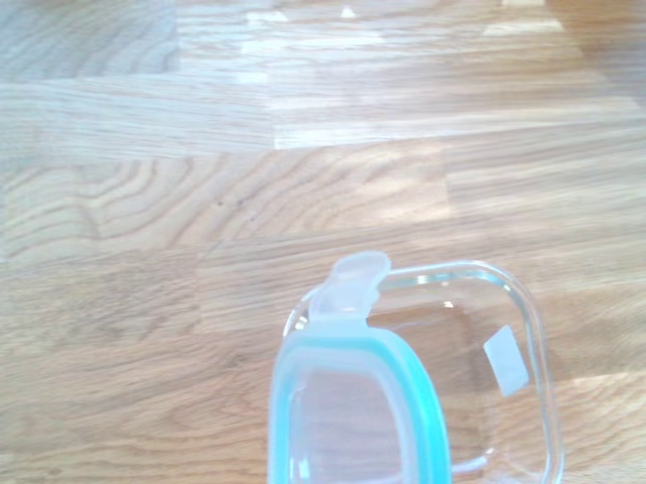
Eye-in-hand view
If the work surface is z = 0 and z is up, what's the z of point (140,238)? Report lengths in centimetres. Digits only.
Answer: 0.0
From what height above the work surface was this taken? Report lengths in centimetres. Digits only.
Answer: 34.8
